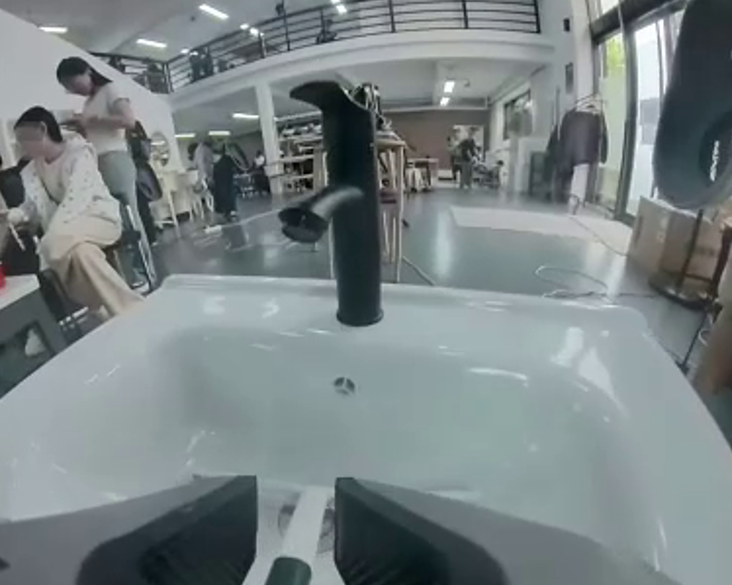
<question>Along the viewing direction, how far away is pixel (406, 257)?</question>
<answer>1.91 metres</answer>
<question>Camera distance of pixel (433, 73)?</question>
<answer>4.96 metres</answer>
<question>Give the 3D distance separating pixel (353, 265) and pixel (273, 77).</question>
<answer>6.20 metres</answer>
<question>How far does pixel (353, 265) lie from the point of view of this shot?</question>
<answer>0.27 metres</answer>
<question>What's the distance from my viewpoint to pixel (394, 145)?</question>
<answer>1.26 metres</answer>
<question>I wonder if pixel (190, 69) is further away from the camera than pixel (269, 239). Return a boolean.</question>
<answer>True</answer>
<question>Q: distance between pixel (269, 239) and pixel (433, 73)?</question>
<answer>4.77 metres</answer>
